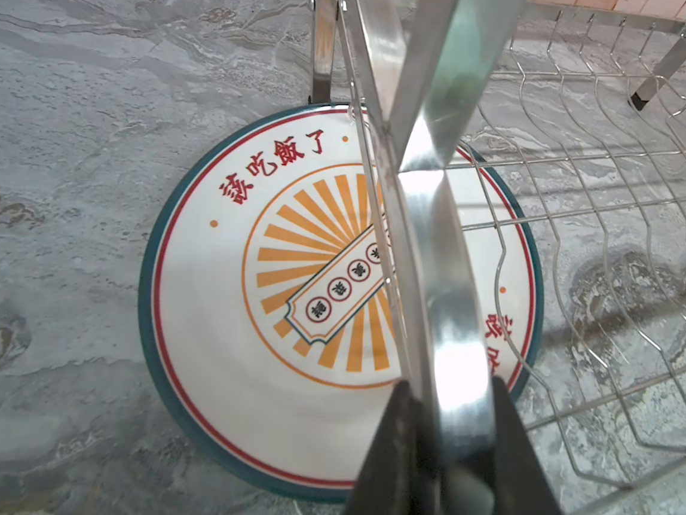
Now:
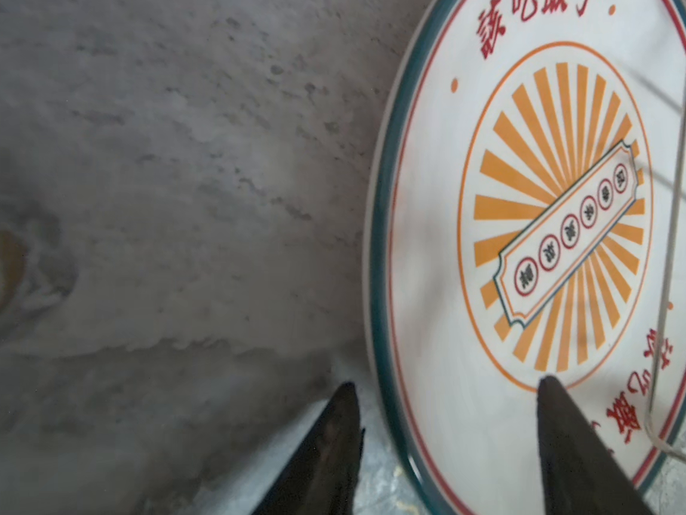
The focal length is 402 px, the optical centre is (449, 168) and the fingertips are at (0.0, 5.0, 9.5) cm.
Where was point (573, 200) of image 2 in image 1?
[356, 250]
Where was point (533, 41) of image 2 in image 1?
[285, 181]
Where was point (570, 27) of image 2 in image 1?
[315, 162]
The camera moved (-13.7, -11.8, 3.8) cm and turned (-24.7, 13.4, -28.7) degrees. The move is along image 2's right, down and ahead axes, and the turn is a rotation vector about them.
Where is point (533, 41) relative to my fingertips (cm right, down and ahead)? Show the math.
Match in image 1: (285, 181)
Lens distortion: small
Without the rotation = (285, 181) rotated by (24.7, -13.4, 28.7) degrees = (199, -145)
Shift in x = 199 - 533 = -334 px
Pixels from centre = 199 - 449 = -250 px
Depth = (focal length * move right - pixels from centre * move ahead) / shift = (402 * (-13.7) - (-250) * 3.8) / (-334) = (-5507.4 - (-950)) / (-334) = -4557.4 / (-334) = 13.6 cm
Right of the camera ≈ 2.9 cm
Down from the camera ≈ -4.1 cm
From the fingertips = (right, down, depth) - fingertips = (2.9, -4.1, 13.6) - (0.0, 5.0, 9.5) = (2.9, -9.1, 4.1) cm
Between the fingers? no
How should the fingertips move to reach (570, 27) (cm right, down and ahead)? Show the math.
Match in image 1: (315, 162)
Lens distortion: small
Without the rotation = (315, 162) rotated by (24.7, -13.4, 28.7) degrees = (247, -145)
Shift in x = 247 - 570 = -323 px
Pixels from centre = 247 - 449 = -202 px
Depth = (focal length * move right - pixels from centre * move ahead) / shift = (402 * (-13.7) - (-202) * 3.8) / (-323) = (-5507.4 - (-767.6)) / (-323) = -4739.8 / (-323) = 14.7 cm
Right of the camera ≈ 4.4 cm
Down from the camera ≈ -4.8 cm
From the fingertips = (right, down, depth) - fingertips = (4.4, -4.8, 14.7) - (0.0, 5.0, 9.5) = (4.4, -9.8, 5.2) cm
Between the fingers? no
